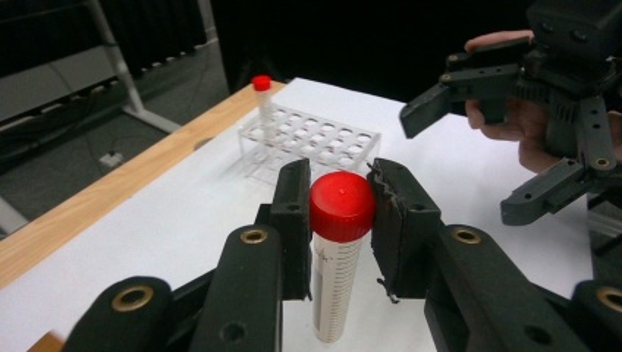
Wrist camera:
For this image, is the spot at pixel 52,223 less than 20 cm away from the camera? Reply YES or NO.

NO

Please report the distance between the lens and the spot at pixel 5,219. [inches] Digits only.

46.2

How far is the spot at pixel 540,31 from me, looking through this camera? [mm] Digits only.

194

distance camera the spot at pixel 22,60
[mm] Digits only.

1544

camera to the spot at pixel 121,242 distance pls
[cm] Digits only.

35.4

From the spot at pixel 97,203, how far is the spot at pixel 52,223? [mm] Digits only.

54

